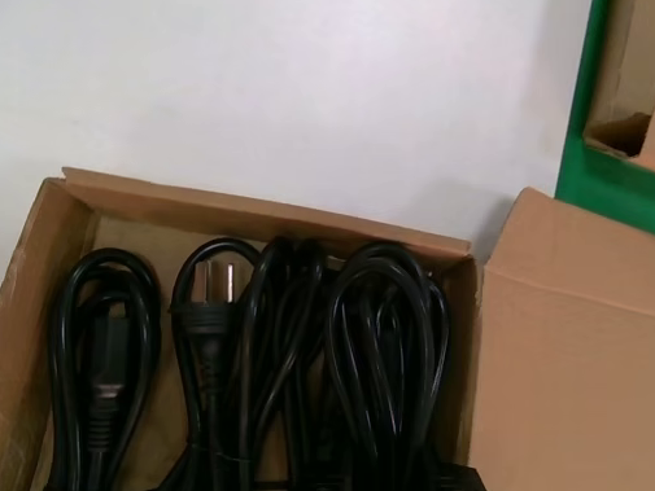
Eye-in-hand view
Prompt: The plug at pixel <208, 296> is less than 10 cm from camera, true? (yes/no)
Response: no

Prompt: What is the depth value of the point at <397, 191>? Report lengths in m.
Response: approx. 0.280 m

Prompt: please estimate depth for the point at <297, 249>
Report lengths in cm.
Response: approx. 24.1 cm

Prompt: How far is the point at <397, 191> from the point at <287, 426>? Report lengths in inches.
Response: approx. 5.3 in

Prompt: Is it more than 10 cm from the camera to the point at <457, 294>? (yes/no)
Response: yes

